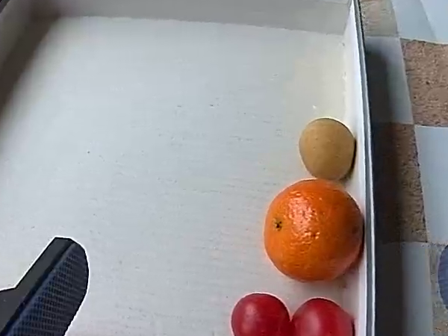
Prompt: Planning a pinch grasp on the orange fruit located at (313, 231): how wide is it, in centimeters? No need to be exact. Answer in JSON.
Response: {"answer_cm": 4}

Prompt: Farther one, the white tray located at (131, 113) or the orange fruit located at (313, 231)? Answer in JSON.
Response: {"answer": "white tray"}

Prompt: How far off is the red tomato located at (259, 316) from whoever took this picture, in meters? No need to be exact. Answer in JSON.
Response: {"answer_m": 0.15}

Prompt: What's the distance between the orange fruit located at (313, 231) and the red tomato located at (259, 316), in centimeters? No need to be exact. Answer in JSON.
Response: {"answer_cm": 4}

